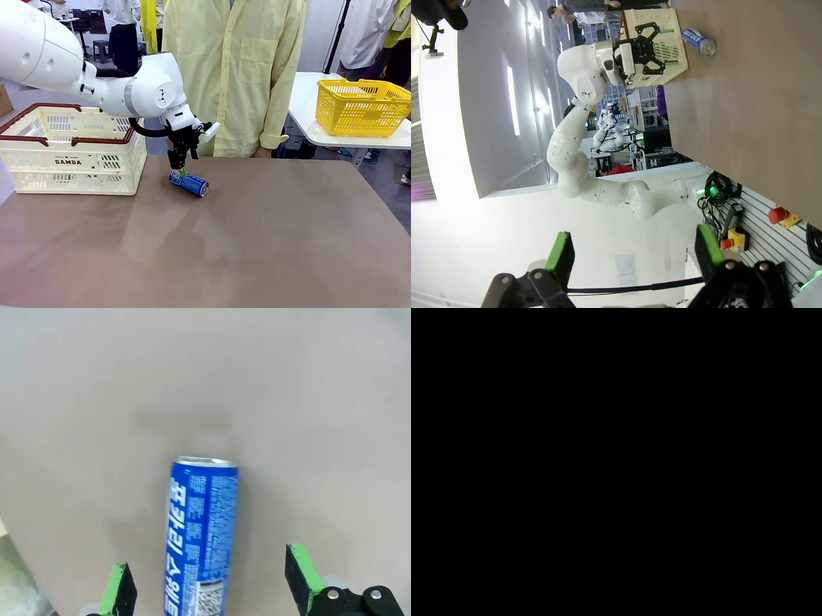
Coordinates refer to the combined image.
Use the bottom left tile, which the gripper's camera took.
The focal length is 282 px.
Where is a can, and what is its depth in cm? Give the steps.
Pixel: (201, 541)
Edges: (166, 540), (231, 546)
Size in pixels = sqrt((231 - 166)^2 + (546 - 540)^2) = 65 px
Actual size ≈ 4.8 cm
Depth = focal length * actual size / size in pixels = 282 * 4.8 / 65 = 20.8 cm
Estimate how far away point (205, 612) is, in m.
0.203
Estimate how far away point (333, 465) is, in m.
0.228
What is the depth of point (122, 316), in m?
0.219
